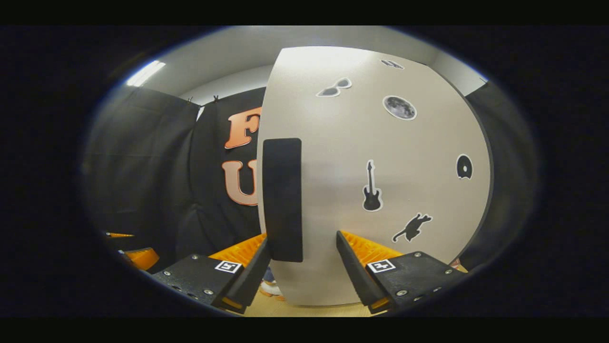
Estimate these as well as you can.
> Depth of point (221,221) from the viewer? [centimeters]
Somewhere near 80.9 cm.
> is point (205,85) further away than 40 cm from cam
Yes.
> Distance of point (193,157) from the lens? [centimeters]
89.9 cm or so.
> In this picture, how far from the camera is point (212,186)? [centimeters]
Approximately 85.7 cm.
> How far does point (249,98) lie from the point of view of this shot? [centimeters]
It's 85.1 cm away.
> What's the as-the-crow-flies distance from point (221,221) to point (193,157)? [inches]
~22.8 in
